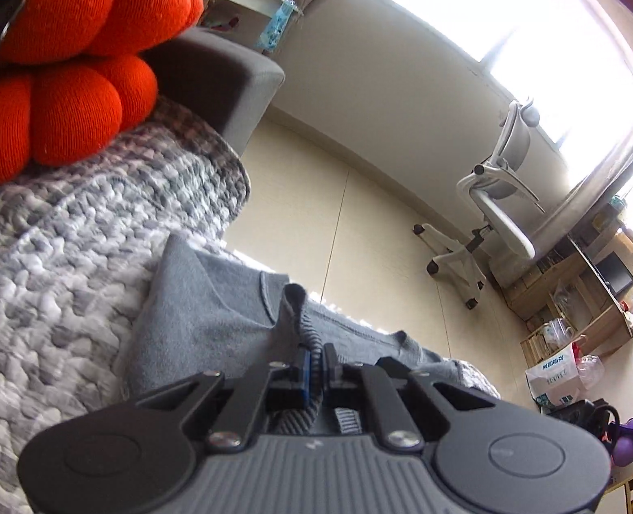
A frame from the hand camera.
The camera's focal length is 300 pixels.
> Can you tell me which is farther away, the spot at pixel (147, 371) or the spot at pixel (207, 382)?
the spot at pixel (147, 371)
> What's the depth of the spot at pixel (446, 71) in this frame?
~145.3 cm
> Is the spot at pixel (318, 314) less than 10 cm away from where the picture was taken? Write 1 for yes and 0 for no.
0
